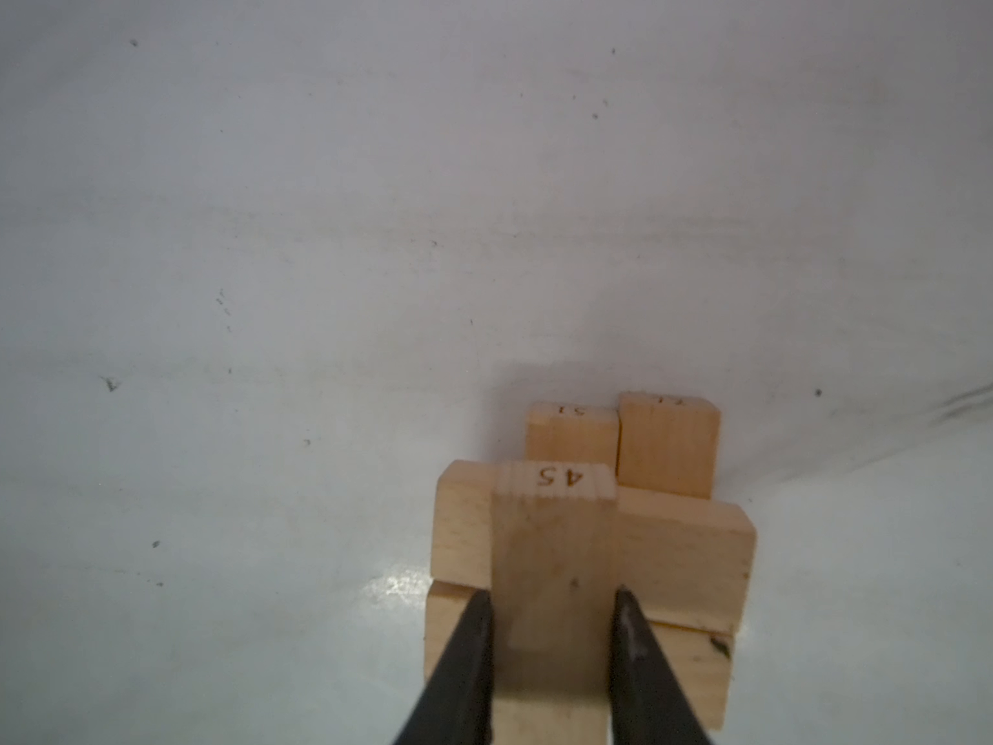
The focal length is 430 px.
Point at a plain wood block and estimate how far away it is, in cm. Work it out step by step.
Pixel: (669, 426)
Opposite edges: (620, 439), (717, 449)
Size in pixels = √((717 - 620)² + (449 - 439)²) = 98 px
True size ≈ 2.5 cm
Distance = focal length × true size / size in pixels = 430 × 2.5 / 98 = 11.0 cm
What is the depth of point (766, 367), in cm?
12.0
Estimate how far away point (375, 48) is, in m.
0.12
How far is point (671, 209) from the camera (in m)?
0.12
